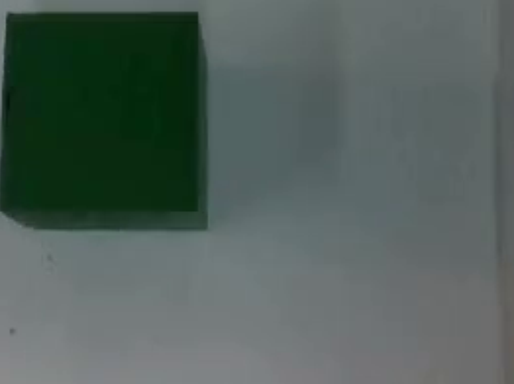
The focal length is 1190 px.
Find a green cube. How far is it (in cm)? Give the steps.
Position in the image: (104, 91)
Opposite edges: (2, 121), (205, 121)
Apparent size = 205 - 2 = 203 px
Real size: about 5.0 cm
Depth = focal length * real size / apparent size = 1190 * 5.0 / 203 = 29.3 cm
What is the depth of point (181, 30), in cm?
29.9
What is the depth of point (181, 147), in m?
0.290
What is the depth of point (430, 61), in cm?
34.5
